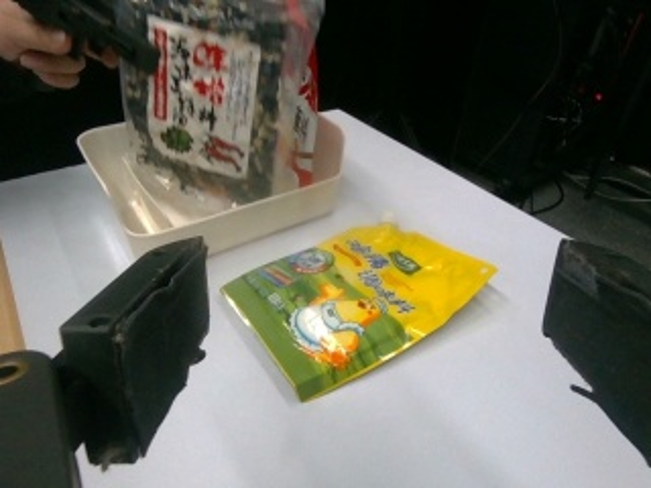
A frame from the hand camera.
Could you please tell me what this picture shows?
The picture shows a white table with a yellow and green pouch lying on it and a cream-coloured bin holding packaged goods, seen between two dark gripper jaws.
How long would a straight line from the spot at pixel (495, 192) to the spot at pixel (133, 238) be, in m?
Roughly 1.558 m.
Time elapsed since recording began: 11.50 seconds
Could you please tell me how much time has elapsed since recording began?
11.50 seconds have elapsed since recording began.
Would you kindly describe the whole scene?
A yellow and green pouch with a cartoon character lies on a white tabletop, between the open dark jaws of a gripper. Behind it is a cream-coloured bin with a large clear bag of dark contents and something red inside, and a hand with a black device is at the upper left. The background is mostly dark, with some cables on the right.
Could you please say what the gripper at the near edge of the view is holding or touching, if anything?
The gripper's jaws are open and it isn't holding anything.
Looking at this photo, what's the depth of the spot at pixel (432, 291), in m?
That's 0.379 m.
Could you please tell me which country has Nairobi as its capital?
Kenya
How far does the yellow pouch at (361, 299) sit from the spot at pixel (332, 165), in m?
I get 0.180 m.
